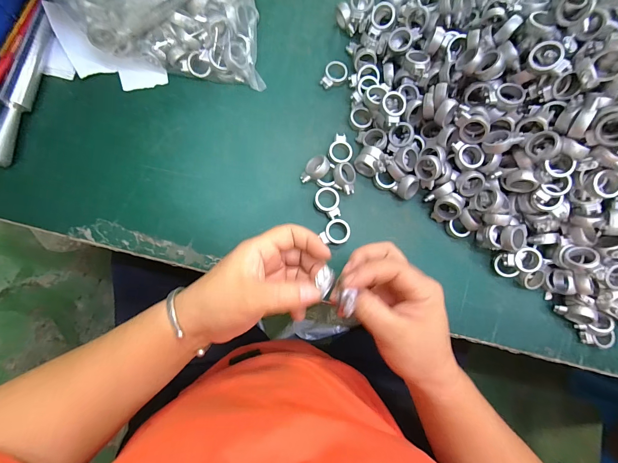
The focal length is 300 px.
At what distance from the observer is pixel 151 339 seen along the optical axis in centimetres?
22.8

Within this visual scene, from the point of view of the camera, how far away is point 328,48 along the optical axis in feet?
1.170

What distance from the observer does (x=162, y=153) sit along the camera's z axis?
0.318 metres

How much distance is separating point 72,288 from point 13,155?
867 millimetres

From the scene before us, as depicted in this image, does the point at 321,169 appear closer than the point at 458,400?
No

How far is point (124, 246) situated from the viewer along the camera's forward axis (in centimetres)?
30.0

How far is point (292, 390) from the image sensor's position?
0.286m

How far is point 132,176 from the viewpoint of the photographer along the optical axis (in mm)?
311

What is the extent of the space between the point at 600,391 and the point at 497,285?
891mm

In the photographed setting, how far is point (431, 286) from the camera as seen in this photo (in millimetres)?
232

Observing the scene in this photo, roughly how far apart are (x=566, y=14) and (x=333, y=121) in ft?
0.758

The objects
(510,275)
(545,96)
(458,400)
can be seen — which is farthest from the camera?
(510,275)

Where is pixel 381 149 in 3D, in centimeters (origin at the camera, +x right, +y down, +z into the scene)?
(7.8, -8.8, 32.5)

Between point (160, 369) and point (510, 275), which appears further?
point (510, 275)

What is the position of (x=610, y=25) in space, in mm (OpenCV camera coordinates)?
(258, -176, 259)

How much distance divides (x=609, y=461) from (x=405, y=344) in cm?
109.0

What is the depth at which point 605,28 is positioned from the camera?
0.858 ft

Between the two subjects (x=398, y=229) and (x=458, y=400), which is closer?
(x=458, y=400)

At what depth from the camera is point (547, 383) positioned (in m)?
0.993

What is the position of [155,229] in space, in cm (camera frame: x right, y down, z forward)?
(-15.5, -0.2, 30.7)

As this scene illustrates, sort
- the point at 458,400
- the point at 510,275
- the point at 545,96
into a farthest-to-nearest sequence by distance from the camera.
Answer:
the point at 510,275, the point at 545,96, the point at 458,400

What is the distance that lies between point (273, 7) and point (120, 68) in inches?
7.33

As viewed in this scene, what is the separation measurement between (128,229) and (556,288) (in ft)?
1.475
